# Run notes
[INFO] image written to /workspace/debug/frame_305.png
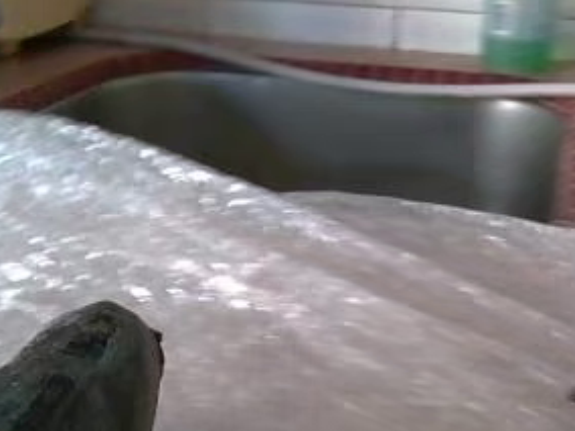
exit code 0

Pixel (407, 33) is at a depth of 77 cm.
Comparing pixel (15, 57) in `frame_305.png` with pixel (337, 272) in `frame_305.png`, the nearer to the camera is pixel (337, 272) in `frame_305.png`.
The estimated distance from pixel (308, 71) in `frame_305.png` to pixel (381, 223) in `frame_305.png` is 39 cm.
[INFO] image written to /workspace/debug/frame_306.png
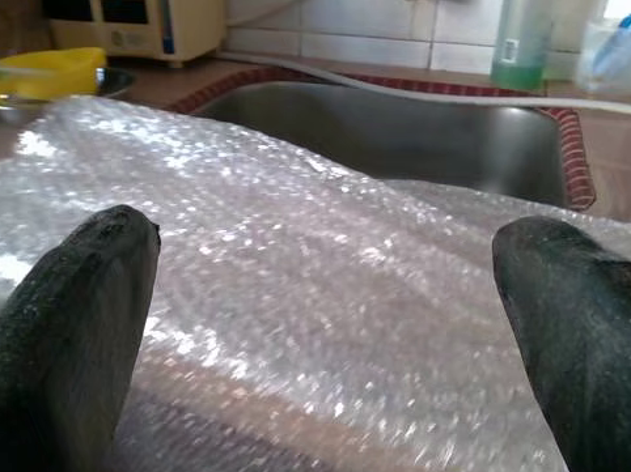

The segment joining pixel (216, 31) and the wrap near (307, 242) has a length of 55 cm.
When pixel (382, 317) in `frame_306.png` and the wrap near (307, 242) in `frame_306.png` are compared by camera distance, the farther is the wrap near (307, 242) in `frame_306.png`.
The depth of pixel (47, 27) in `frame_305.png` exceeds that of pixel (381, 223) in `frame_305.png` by 41 cm.
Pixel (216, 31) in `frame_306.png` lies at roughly 73 cm from the camera.
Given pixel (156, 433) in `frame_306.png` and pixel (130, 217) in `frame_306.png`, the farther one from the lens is pixel (156, 433) in `frame_306.png`.
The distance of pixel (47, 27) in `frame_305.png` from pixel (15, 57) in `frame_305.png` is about 4 cm.
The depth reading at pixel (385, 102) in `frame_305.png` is 70 cm.
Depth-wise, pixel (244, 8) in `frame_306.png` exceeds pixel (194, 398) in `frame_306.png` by 50 cm.
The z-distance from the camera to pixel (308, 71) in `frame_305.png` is 72 cm.
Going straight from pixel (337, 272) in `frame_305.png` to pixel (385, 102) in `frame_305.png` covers 41 cm.
